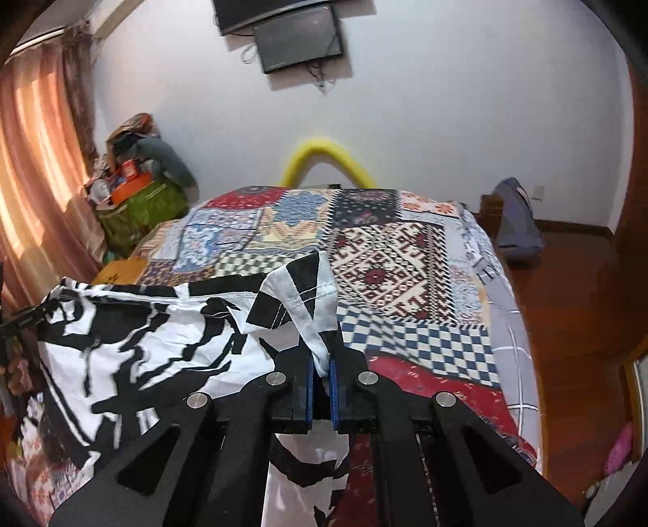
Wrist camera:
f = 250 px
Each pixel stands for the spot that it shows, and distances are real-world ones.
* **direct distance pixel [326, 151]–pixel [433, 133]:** 55.3cm
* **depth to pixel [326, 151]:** 117.7cm
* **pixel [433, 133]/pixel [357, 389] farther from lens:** Pixel [433, 133]
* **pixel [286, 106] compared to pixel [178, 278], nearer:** Pixel [178, 278]
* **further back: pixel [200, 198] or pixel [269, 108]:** Pixel [200, 198]
